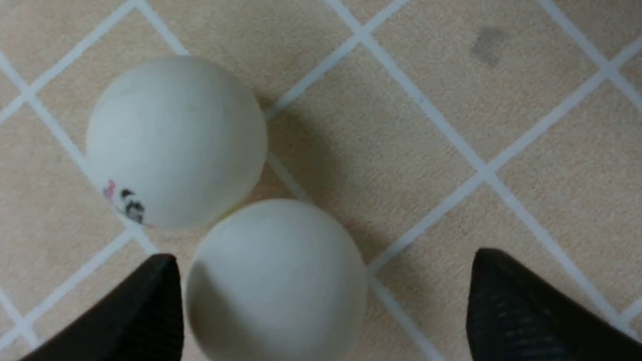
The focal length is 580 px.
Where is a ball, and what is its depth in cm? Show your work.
Pixel: (177, 125)
Edge pixels: (100, 181), (257, 103)
Apparent size = sqrt((257 - 100)**2 + (181 - 103)**2) = 175 px
Physical size ~ 3.7 cm
Depth = focal length * physical size / apparent size = 580 * 3.7 / 175 = 12.3 cm
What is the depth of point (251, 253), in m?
0.115
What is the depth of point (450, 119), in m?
0.149
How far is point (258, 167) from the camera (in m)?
0.129
